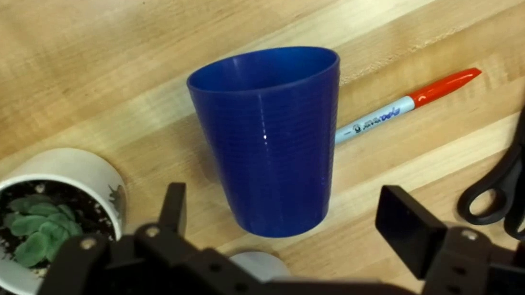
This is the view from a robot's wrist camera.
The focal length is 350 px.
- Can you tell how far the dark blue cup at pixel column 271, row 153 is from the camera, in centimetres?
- 17.3 cm.
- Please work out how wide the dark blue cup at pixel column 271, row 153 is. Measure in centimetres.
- 6.8 cm.
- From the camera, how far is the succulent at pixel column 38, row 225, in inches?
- 8.1 in.
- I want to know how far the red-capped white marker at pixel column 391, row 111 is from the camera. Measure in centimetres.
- 24.5 cm.
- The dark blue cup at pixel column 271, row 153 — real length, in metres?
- 0.112 m.
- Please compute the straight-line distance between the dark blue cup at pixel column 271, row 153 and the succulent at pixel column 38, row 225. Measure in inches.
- 5.5 in.
